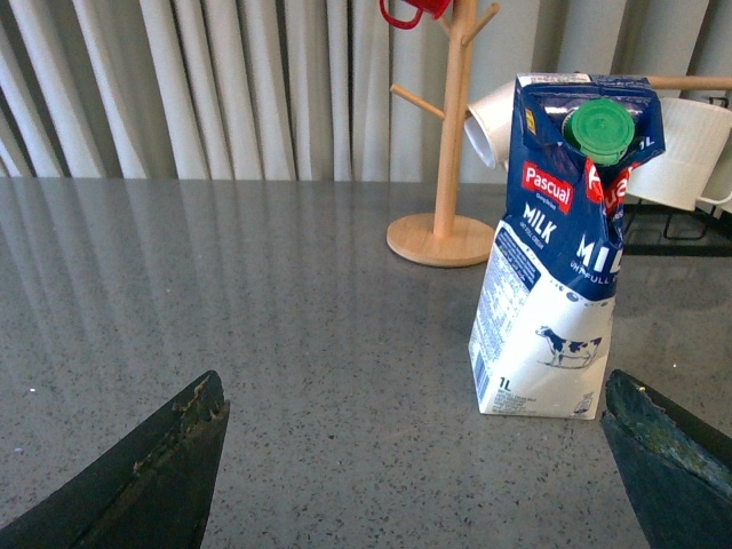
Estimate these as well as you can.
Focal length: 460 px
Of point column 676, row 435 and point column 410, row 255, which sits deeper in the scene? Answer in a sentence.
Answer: Comparing point column 410, row 255 and point column 676, row 435, the more distant object is point column 410, row 255.
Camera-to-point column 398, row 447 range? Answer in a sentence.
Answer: In camera coordinates, point column 398, row 447 has a depth of 27.4 cm.
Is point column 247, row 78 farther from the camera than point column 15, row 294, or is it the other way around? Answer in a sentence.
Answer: Of the pair point column 247, row 78 and point column 15, row 294, the one farther out is point column 247, row 78.
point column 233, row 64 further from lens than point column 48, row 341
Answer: Yes.
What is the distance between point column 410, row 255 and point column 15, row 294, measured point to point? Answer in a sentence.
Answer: distance from point column 410, row 255 to point column 15, row 294 is roughly 37.6 cm
